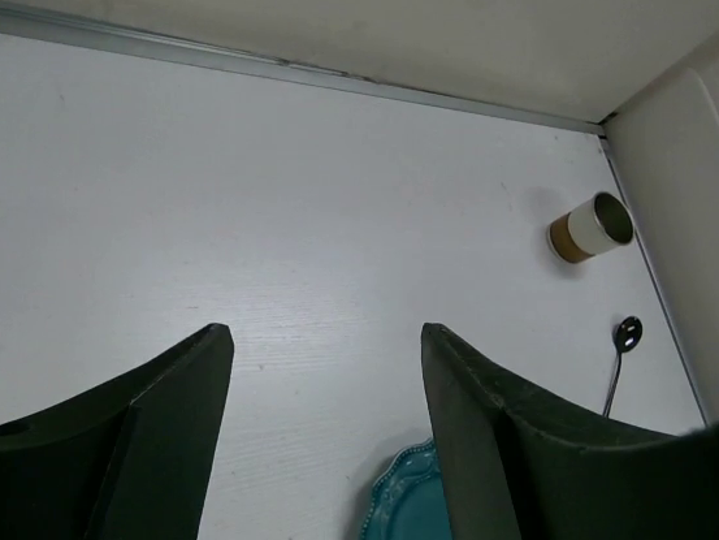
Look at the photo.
Could you check which is nearer to the camera, the surface at (317, 143) or the surface at (493, 482)? -> That's the surface at (493, 482).
depth from camera for the surface at (237, 169)
Roughly is fine. -> Roughly 53 centimetres from the viewpoint.
Report the depth value at the surface at (336, 411). Roughly is fine. -> Somewhere near 48 centimetres.
Could you check which is nearer to the camera, the surface at (346, 137) or the surface at (238, 539)? -> That's the surface at (238, 539).
